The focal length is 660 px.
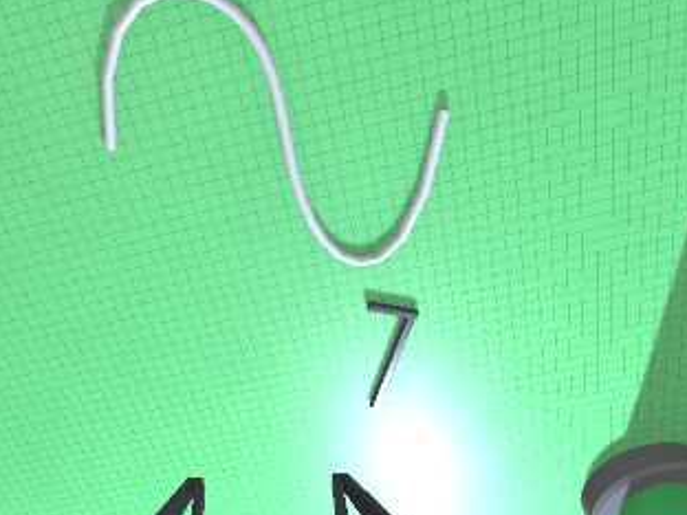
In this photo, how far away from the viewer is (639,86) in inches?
13.77

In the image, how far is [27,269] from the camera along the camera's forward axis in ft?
1.166

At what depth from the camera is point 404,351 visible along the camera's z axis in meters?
0.414

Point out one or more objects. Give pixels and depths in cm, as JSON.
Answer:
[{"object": "hex key", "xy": [397, 344], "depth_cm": 40.4}]

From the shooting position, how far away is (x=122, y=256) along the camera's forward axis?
359 mm
